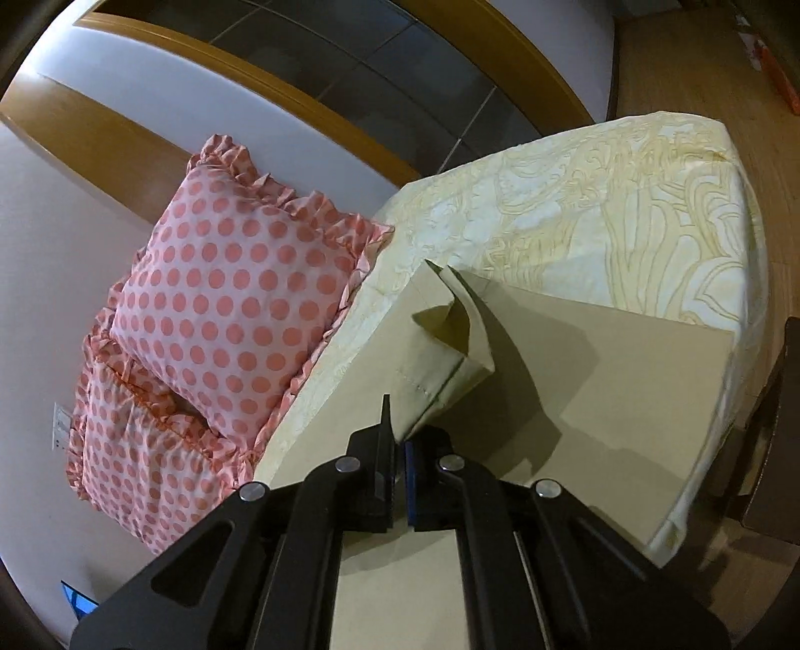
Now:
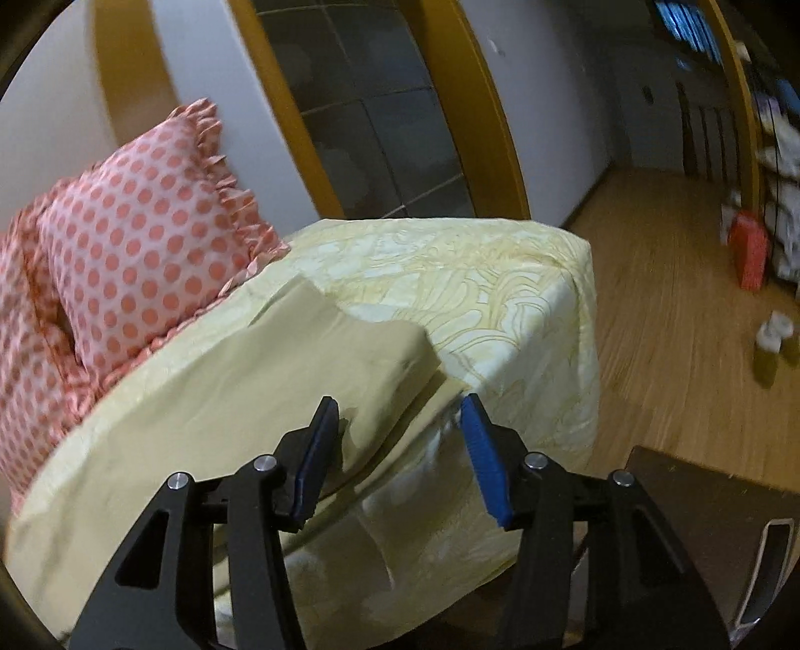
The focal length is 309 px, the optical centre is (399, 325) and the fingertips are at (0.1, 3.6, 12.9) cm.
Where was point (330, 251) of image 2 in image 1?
[447, 213]
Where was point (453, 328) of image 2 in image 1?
[680, 266]
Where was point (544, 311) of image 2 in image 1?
[742, 218]
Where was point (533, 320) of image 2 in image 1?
[741, 232]
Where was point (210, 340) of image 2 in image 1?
[355, 358]
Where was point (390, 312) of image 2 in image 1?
[600, 264]
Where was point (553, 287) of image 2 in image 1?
[733, 187]
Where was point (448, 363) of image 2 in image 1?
[701, 312]
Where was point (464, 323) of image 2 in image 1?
[688, 257]
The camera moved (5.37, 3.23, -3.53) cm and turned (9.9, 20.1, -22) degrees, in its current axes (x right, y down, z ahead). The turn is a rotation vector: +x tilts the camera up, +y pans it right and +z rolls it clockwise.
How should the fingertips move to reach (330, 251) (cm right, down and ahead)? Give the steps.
In image 1: (447, 213)
Lens distortion: too large to triangulate
Depth ≈ 34.6 cm
Right of the camera ≈ -8.0 cm
Down from the camera ≈ -8.5 cm
From the fingertips = (right, down, depth) − fingertips = (-8.0, -8.5, 34.6) − (0.1, 3.6, 12.9) = (-8.1, -12.1, 21.7) cm
Between the fingers? no
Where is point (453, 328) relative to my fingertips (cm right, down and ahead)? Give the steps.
In image 1: (680, 266)
Lens distortion: too large to triangulate
Depth ≈ 16.1 cm
Right of the camera = (x − centre x) × depth / focal length = (453 − 399) × 16.1 / 309 = 2.8 cm
Down from the camera = (y − centre y) × depth / focal length = (328 − 325) × 16.1 / 309 = 0.2 cm
From the fingertips = (right, down, depth) − fingertips = (2.8, 0.2, 16.1) − (0.1, 3.6, 12.9) = (2.7, -3.4, 3.2) cm
Between the fingers? no
